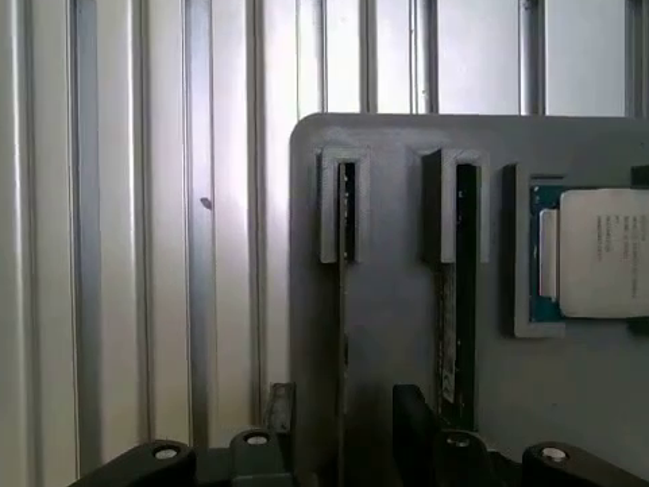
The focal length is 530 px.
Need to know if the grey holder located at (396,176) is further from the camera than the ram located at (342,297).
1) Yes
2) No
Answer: 1
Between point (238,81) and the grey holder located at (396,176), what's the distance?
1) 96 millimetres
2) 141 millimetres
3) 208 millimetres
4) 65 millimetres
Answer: 4
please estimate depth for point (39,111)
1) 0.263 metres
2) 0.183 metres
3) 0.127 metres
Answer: 2
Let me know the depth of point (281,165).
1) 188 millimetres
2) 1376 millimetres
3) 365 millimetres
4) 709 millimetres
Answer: 1
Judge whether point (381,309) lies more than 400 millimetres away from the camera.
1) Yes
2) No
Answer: 2
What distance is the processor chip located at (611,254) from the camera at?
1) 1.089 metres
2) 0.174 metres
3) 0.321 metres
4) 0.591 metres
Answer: 2
